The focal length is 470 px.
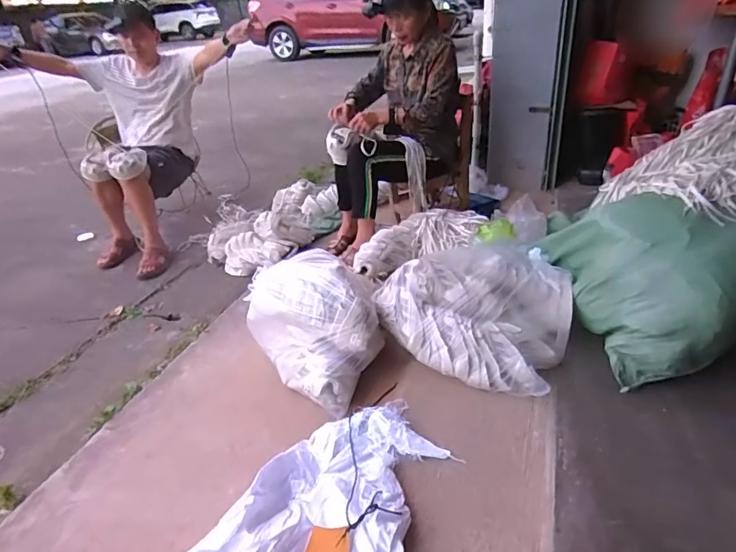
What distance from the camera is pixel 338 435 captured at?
1.143 metres

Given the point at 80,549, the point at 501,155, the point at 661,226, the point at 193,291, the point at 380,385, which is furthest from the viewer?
the point at 501,155

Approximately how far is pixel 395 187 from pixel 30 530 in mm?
1845

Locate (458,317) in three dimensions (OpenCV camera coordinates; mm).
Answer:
(249, 113, 1298)

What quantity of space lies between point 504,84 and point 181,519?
7.276ft

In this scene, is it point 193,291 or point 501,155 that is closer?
point 193,291

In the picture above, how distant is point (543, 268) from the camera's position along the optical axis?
1.429 metres

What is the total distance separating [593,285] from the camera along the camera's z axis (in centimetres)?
128.8

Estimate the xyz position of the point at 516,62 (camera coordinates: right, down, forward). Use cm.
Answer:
(69.9, -100.6, 223.1)

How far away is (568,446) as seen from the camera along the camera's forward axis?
1.068m

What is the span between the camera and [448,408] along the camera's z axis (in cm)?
121.1

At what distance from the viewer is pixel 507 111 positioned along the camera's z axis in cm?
237.5

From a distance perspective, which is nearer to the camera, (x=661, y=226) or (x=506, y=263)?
(x=661, y=226)

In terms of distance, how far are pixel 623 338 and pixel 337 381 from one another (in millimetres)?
745

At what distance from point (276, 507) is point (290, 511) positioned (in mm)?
31

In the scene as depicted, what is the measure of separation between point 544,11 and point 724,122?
951mm

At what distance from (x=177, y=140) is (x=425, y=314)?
74.71 inches

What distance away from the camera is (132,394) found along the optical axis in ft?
4.813

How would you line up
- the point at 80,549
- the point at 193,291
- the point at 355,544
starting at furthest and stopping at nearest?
the point at 193,291
the point at 80,549
the point at 355,544

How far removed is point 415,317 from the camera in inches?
51.59

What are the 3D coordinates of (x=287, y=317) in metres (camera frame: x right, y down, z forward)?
(-0.226, 0.118, 1.347)

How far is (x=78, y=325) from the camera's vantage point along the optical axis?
2010mm

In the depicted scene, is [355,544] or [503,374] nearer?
[355,544]
